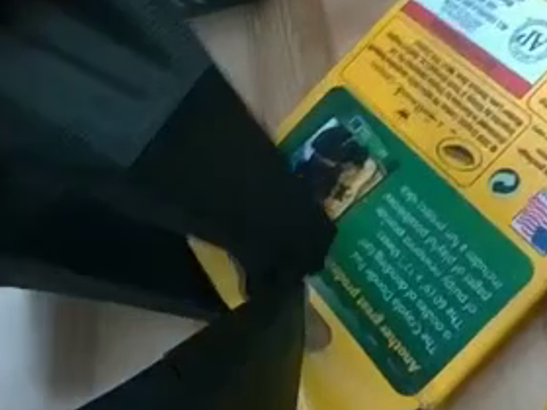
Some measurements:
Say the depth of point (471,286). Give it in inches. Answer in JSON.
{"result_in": 4.2}
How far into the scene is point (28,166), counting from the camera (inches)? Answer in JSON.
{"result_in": 5.4}
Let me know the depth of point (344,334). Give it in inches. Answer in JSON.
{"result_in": 4.7}
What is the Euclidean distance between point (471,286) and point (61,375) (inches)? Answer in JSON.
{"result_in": 4.6}
